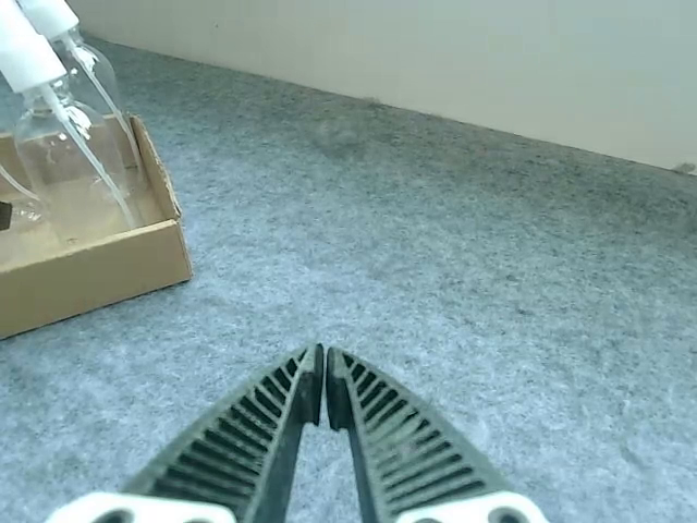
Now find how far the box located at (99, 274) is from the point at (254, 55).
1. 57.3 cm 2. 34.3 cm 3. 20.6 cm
2.
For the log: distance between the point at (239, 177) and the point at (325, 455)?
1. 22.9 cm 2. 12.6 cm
1.
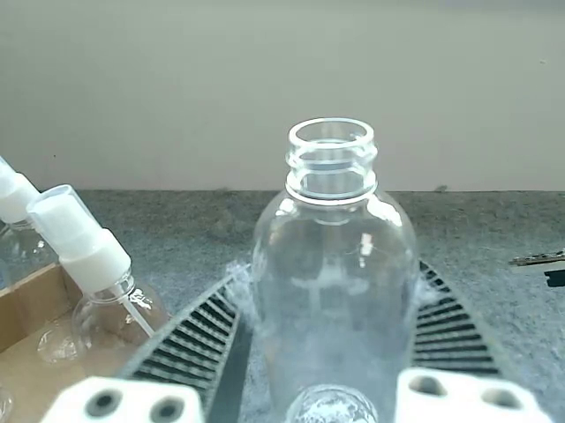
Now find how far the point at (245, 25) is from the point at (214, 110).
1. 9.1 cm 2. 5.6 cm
1.
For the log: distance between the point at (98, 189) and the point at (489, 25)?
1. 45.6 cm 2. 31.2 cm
1.
